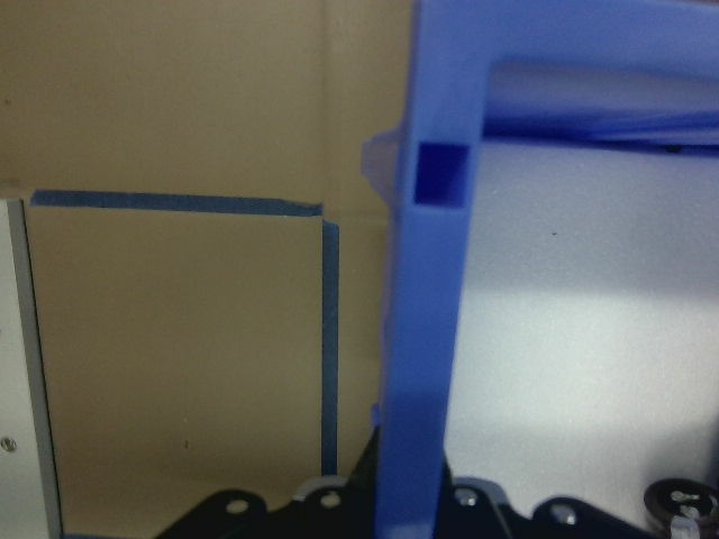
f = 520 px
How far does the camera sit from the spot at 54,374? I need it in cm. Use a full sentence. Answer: The distance between the lens and the spot at 54,374 is 34.1 centimeters.
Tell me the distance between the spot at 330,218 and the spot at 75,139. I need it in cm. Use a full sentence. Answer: The distance of the spot at 330,218 from the spot at 75,139 is about 15.9 centimeters.
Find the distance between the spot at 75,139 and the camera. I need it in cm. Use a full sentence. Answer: The z-distance from the camera to the spot at 75,139 is 30.8 centimeters.
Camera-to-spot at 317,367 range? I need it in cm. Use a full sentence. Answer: The spot at 317,367 lies at roughly 32.7 centimeters from the camera.
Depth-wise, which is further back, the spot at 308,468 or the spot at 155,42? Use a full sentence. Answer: Between the spot at 308,468 and the spot at 155,42, the more distant from the lens is the spot at 155,42.
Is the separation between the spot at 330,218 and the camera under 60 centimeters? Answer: Yep
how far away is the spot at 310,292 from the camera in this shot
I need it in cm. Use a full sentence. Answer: Relative to the camera, the spot at 310,292 sits at a depth of 31.7 centimeters.
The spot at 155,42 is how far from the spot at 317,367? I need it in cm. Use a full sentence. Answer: The distance separating the spot at 317,367 and the spot at 155,42 is roughly 21.3 centimeters.
